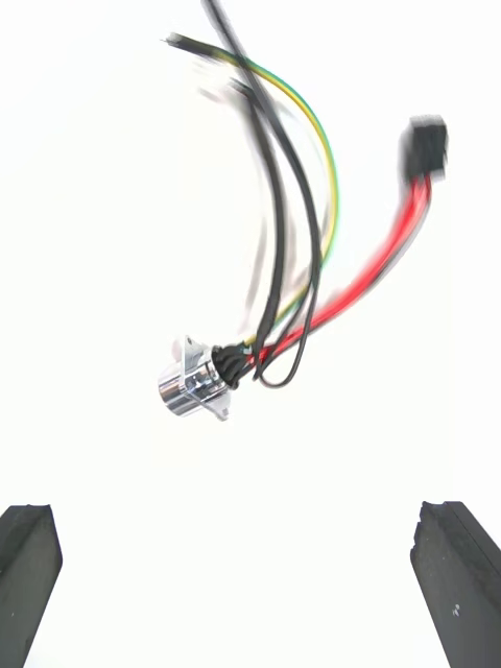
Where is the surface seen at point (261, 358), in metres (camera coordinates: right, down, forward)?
(0.007, 0.013, 0.202)

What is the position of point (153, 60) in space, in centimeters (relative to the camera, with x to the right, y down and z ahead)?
(-3.8, -11.0, 16.4)

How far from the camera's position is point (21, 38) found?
0.518 feet

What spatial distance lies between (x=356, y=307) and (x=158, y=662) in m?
0.268

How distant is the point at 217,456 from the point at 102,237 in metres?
0.128

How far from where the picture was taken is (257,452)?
0.226 meters

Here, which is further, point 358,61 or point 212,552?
point 212,552

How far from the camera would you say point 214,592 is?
0.256 meters

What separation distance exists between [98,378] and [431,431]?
185 mm

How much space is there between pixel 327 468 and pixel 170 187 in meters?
0.171

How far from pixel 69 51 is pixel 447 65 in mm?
156

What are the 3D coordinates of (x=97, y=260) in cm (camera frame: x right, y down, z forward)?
(-6.8, -3.3, 18.7)

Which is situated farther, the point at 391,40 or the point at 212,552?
the point at 212,552

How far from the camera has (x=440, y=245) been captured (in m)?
0.198

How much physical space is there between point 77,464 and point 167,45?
0.204m

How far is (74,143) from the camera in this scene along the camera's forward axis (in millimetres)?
171

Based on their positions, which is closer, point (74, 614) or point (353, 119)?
point (353, 119)

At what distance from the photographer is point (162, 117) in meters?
0.170

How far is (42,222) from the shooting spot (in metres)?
0.180

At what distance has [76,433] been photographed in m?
0.214

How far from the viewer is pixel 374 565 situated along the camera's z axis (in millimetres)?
260
